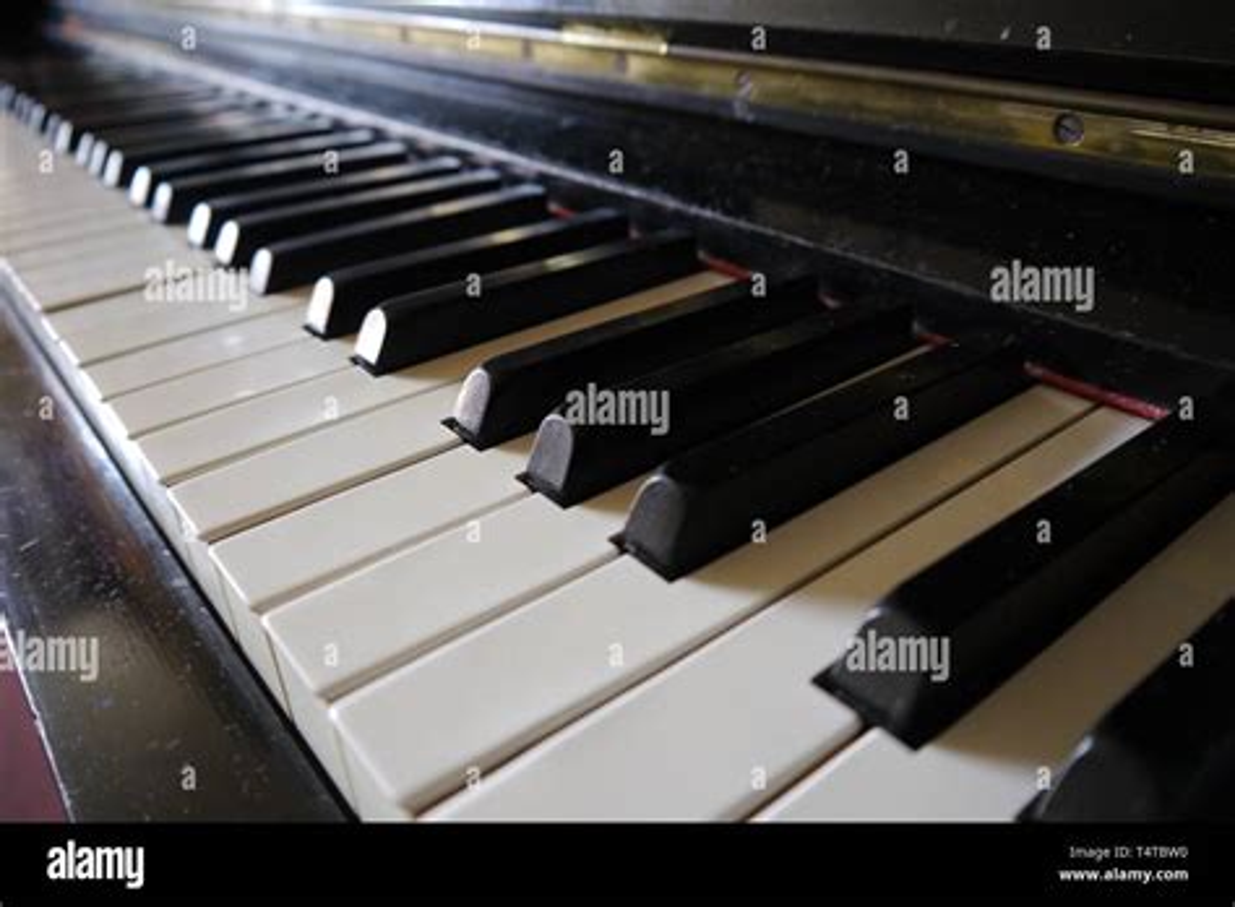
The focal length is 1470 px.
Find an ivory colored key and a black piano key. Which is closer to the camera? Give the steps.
Ivory colored key: at (631, 624), depth ≈ 24.0 cm
Black piano key: at (811, 452), depth ≈ 26.7 cm
Compare the depths: 24.0 < 26.7
Closer to the camera: ivory colored key
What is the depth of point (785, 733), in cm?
22.1
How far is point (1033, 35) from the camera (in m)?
0.26
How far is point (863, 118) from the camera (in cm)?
31.8
